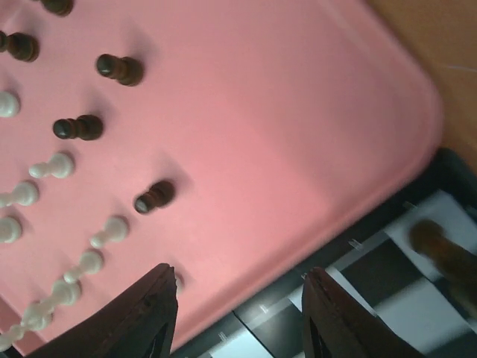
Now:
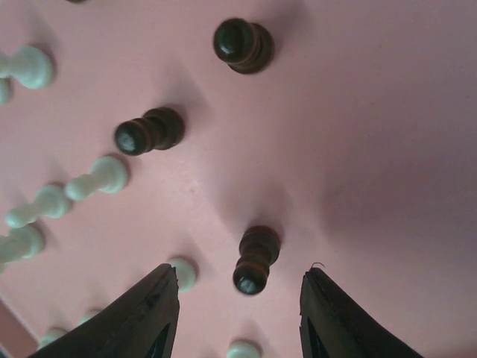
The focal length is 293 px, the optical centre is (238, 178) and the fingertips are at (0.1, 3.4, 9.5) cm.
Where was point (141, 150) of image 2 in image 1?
[69, 135]
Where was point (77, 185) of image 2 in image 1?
[36, 167]
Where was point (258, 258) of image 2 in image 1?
[157, 199]
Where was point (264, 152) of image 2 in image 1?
[152, 131]
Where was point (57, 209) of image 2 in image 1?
[28, 198]
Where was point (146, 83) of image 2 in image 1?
[76, 102]
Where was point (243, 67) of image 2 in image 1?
[123, 80]
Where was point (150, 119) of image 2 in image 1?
[78, 120]
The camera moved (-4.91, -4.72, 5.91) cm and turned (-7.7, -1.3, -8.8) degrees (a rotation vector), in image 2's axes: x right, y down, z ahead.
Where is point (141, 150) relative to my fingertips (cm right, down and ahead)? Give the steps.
Match in image 1: (69, 135)
Lens distortion: small
Without the rotation = (69, 135) rotated by (7.7, 1.3, 8.8) degrees = (84, 69)
Disparity in y = 69 - 150 = -81 px
Pixels from centre = 69 - 178 = -109 px
Depth = (focal length * move down - pixels from centre * move ahead) / disparity = (293 * (-4.72) - (-109) * 5.91) / (-81) = (-1382.96 - (-644.19)) / (-81) = -738.77 / (-81) = 9.1 cm
Right of the camera = (x - centre x) * depth / focal length = (141 - 238) * 9.1 / 293 = -3.0 cm
Down from the camera = (y - centre y) * depth / focal length = (150 - 178) * 9.1 / 293 = -0.9 cm
Offset = (right, down, depth) - fingertips = (-3.0, -0.9, 9.1) - (0.1, 3.4, 9.5) = (-3.1, -4.3, -0.4) cm
Would the fingertips close on that exact spot? no
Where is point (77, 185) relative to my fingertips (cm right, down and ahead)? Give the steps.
Match in image 1: (36, 167)
Lens distortion: small
Without the rotation = (36, 167) rotated by (7.7, 1.3, 8.8) degrees = (49, 97)
Disparity in y = 97 - 185 = -88 px
Pixels from centre = 97 - 178 = -81 px
Depth = (focal length * move down - pixels from centre * move ahead) / disparity = (293 * (-4.72) - (-81) * 5.91) / (-88) = (-1382.96 - (-478.71)) / (-88) = -904.25 / (-88) = 10.3 cm
Right of the camera = (x - centre x) * depth / focal length = (77 - 238) * 10.3 / 293 = -5.7 cm
Down from the camera = (y - centre y) * depth / focal length = (185 - 178) * 10.3 / 293 = 0.2 cm
Offset = (right, down, depth) - fingertips = (-5.7, 0.2, 10.3) - (0.1, 3.4, 9.5) = (-5.8, -3.2, 0.8) cm
Would the fingertips close on that exact spot? no
